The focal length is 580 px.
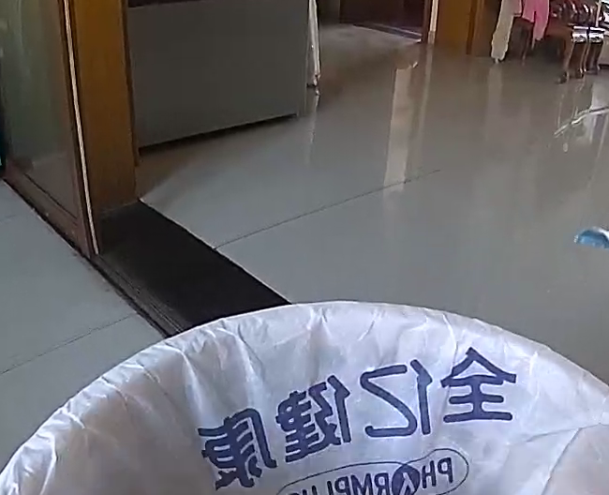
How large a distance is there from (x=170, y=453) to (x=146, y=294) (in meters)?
0.886

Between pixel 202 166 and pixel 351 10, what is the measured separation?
11.392ft

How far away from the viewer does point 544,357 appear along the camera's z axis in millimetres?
250

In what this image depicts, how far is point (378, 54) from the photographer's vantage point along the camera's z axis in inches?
135.07

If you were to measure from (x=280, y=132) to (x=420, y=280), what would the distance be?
944mm

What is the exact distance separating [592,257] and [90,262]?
1288 millimetres

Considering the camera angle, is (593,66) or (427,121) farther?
(593,66)

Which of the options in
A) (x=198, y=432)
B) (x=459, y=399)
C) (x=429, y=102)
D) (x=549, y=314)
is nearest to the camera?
(x=198, y=432)

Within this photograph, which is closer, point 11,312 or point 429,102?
point 11,312

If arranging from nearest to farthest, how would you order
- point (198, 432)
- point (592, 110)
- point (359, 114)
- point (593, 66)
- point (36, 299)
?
point (198, 432), point (36, 299), point (359, 114), point (592, 110), point (593, 66)

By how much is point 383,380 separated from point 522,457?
8.1cm

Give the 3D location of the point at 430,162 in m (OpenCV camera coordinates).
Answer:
(0.418, -0.291, 1.883)

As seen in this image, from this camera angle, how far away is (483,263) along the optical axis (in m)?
1.351

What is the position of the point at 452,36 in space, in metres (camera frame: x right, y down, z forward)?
(1.093, -1.587, 3.969)

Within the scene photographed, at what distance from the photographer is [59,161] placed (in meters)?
1.188

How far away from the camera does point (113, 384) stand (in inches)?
8.47

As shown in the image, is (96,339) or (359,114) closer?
(96,339)

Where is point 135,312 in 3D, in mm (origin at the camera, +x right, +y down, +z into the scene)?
(-320, 119, 1057)

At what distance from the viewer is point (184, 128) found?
1.773 m

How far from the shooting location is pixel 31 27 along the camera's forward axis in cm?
110.6

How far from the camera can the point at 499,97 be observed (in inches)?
112.91

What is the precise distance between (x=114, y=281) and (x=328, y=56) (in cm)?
247.1

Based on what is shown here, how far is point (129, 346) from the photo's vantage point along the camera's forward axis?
97.3 centimetres
